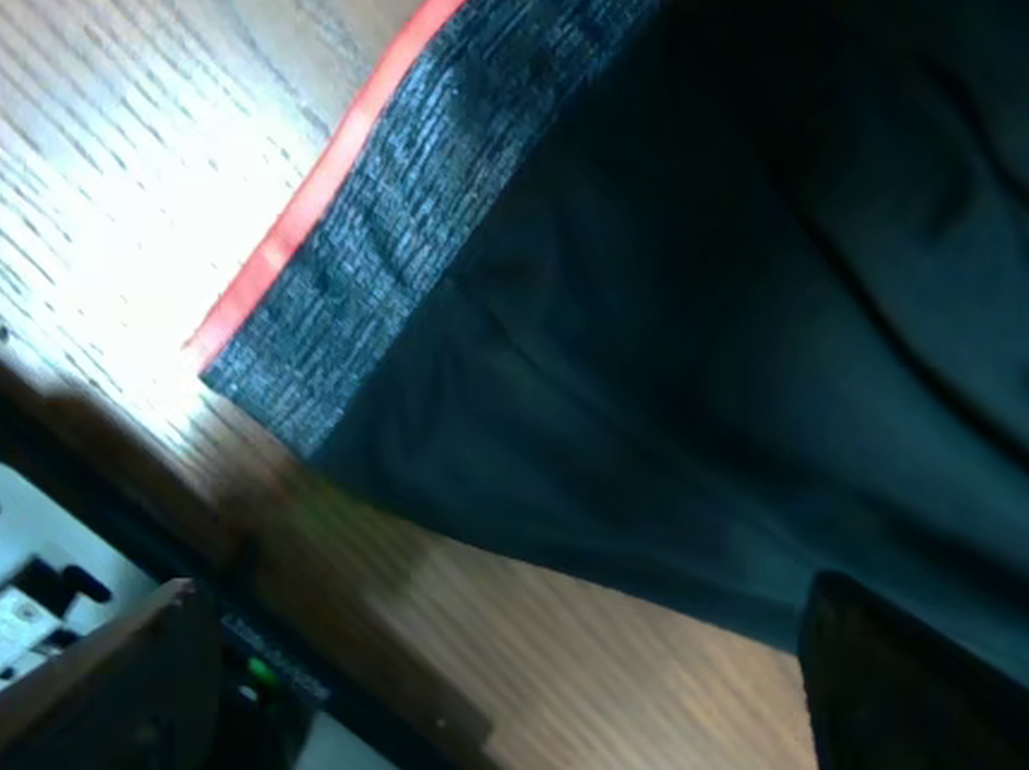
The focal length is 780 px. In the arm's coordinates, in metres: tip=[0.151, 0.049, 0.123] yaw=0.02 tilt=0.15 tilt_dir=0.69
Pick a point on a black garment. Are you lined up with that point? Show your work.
Black garment: at (831, 325)
Spot straight below the gripper: (435, 293)
Offset right in the image ≈ 0.118 m
Offset up in the image ≈ -0.013 m
Image right, in the arm's axes = (cos(yaw), sin(yaw)) = (cos(0.02), sin(0.02)) = (1.000, 0.020)
Image up, in the arm's axes = (-sin(yaw), cos(yaw)) = (-0.020, 1.000)
Move = offset right × image right + offset up × image up = 0.118 × (1.000, 0.020) + (-0.013) × (-0.020, 1.000) = (0.118, -0.011) m
Goal = tip + move = (0.151, 0.049) + (0.118, -0.011) = (0.269, 0.038) m
Distance to move = √(0.118² + (-0.011)²) = 0.119 m
Lined up (within 0.02 m)? 0.119 ≥ 0.02, so no
